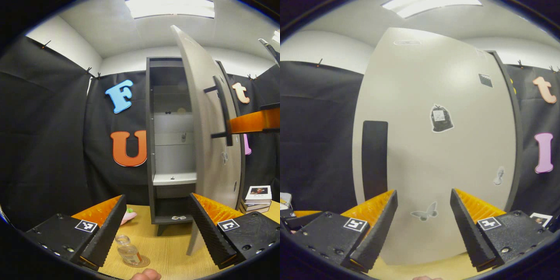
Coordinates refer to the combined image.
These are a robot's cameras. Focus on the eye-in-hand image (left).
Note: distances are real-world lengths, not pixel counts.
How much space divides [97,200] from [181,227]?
2.365 ft

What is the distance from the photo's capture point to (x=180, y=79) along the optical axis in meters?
0.607

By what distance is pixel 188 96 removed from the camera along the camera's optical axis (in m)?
0.679

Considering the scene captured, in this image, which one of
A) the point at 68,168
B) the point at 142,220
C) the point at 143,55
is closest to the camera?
the point at 142,220

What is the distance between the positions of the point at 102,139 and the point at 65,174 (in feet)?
1.383

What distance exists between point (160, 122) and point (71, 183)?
31.45 inches

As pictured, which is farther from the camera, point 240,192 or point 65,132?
point 65,132

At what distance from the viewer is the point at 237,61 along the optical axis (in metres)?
0.911

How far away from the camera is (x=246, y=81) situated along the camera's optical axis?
77.6cm

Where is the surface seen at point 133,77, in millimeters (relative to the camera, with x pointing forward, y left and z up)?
(1035, 86, 660)

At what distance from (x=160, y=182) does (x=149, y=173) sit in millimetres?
51

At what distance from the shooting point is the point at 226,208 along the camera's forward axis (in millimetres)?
82

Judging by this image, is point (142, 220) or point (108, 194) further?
point (108, 194)

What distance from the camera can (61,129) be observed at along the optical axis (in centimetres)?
76.6

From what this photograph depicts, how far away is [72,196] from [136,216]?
50.5cm

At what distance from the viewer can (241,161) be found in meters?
0.359

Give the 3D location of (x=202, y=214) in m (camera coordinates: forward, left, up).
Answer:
(0.085, -0.054, -0.080)

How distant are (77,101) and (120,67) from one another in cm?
104.6

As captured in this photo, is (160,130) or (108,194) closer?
(160,130)

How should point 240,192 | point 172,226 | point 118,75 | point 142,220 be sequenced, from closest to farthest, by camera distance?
point 240,192
point 172,226
point 142,220
point 118,75

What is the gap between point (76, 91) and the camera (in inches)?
34.24

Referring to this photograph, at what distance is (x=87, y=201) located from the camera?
33.19 inches

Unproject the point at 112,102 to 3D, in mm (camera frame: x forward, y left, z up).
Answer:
(1009, 247, 361)
